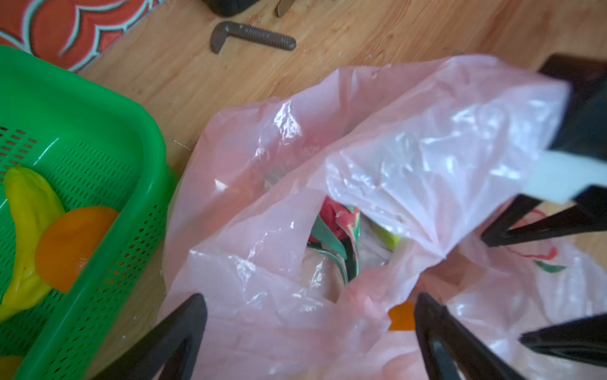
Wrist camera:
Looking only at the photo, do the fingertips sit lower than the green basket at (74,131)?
Yes.
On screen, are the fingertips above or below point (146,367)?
In the shot, the fingertips are above point (146,367).
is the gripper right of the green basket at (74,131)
Yes.
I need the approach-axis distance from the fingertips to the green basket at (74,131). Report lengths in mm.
222 millimetres in the pointing direction.
